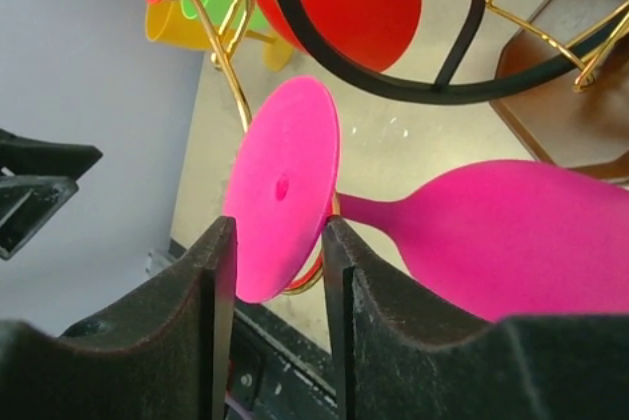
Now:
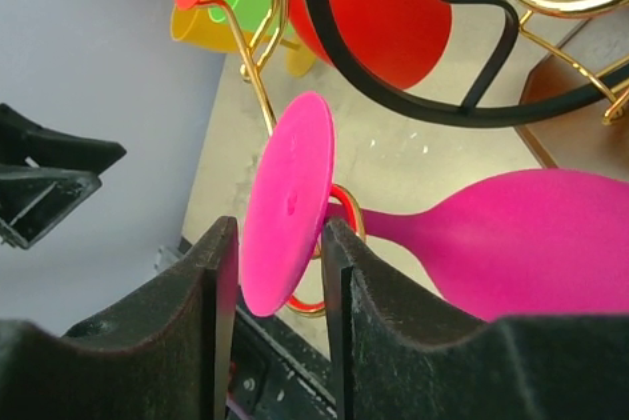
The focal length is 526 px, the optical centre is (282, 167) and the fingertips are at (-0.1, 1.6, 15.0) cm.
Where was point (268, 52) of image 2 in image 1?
[237, 38]
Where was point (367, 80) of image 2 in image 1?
[340, 63]
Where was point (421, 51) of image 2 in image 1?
[393, 32]
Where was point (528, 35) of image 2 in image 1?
[497, 10]
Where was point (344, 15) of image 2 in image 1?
[313, 0]
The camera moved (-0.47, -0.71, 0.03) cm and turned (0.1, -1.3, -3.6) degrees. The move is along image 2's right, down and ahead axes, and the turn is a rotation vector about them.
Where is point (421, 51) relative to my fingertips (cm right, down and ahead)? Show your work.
Same point in image 1: (393, 32)
Lens distortion: small
With the camera's turn undone = (393, 32) rotated by (-0.1, 1.3, 3.6) degrees = (414, 40)
Parallax in y = 40 - 51 = -11 px
Pixels from centre = 40 - 167 = -127 px
Depth = (focal length * move down - pixels from centre * move ahead) / parallax = (526 * (-0.71) - (-127) * 0.03) / (-11) = (-373.46 - (-3.81)) / (-11) = -369.65 / (-11) = 33.6 cm
Right of the camera = (x - centre x) * depth / focal length = (421 - 282) * 33.6 / 526 = 8.9 cm
Down from the camera = (y - centre y) * depth / focal length = (51 - 167) * 33.6 / 526 = -7.4 cm
From the fingertips = (right, down, depth) - fingertips = (8.9, -7.4, 33.6) - (-0.1, 1.6, 15.0) = (9.0, -9.0, 18.6) cm
If I closed now, would that point be between the fingertips? no
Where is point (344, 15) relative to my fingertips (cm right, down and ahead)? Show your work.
Same point in image 1: (313, 0)
Lens distortion: small
With the camera's turn undone = (313, 0) rotated by (-0.1, 1.3, 3.6) degrees = (335, 3)
Parallax in y = 3 - 15 = -12 px
Pixels from centre = 3 - 167 = -164 px
Depth = (focal length * move down - pixels from centre * move ahead) / parallax = (526 * (-0.71) - (-164) * 0.03) / (-12) = (-373.46 - (-4.92)) / (-12) = -368.54 / (-12) = 30.7 cm
Right of the camera = (x - centre x) * depth / focal length = (344 - 282) * 30.7 / 526 = 3.6 cm
Down from the camera = (y - centre y) * depth / focal length = (15 - 167) * 30.7 / 526 = -8.9 cm
From the fingertips = (right, down, depth) - fingertips = (3.6, -8.9, 30.7) - (-0.1, 1.6, 15.0) = (3.7, -10.5, 15.7) cm
If I closed now, would that point be between the fingertips? no
